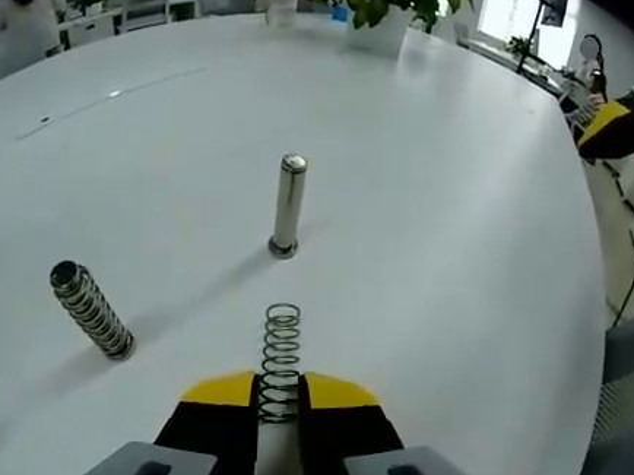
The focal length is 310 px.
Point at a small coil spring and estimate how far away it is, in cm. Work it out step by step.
Location: (279, 345)
Edges: (262, 362), (299, 364)
Size in pixels = √((299 − 262)² + (364 − 362)²) = 37 px
Physical size ≈ 1.6 cm
Distance = focal length × physical size / size in pixels = 310 × 1.6 / 37 = 13.4 cm
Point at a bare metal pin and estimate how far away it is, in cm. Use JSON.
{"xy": [288, 205], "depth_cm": 14.8}
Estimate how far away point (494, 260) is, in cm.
18.2
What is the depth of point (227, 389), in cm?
8.8
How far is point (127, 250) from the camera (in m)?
0.163
